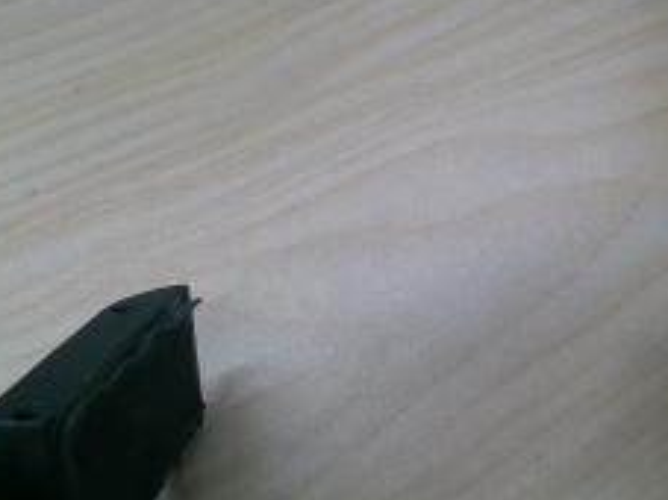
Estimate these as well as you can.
**Question:** How much distance separates the camera from the spot at pixel x=104, y=63? Answer in centimetres. A rough figure will do. Return JSON.
**Answer:** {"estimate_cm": 15}

**Question:** depth from camera for the spot at pixel x=130, y=486
Answer in centimetres. A rough figure will do. Return JSON.
**Answer:** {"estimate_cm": 7}

**Question:** Along the viewing direction, how far away is the spot at pixel x=428, y=383? Answer in centimetres. A rough figure will do. Return JSON.
**Answer:** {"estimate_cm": 10}

**Question:** For this image, determine the depth of the spot at pixel x=595, y=398. Answer in centimetres. A rough figure will do. Return JSON.
**Answer:** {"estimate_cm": 10}

**Question:** Guess how far the spot at pixel x=122, y=16 is from the lens. Answer in centimetres. A rough figure will do. Return JSON.
**Answer:** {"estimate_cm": 15}

**Question:** Determine the distance from the spot at pixel x=642, y=272 to the spot at pixel x=428, y=383. Answer in centimetres. A rough figure will do. Return JSON.
**Answer:** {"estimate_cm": 4}

**Question:** Please report the distance between the lens and the spot at pixel x=133, y=283. Answer in centimetres. A rough figure will do. Return JSON.
**Answer:** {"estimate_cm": 12}

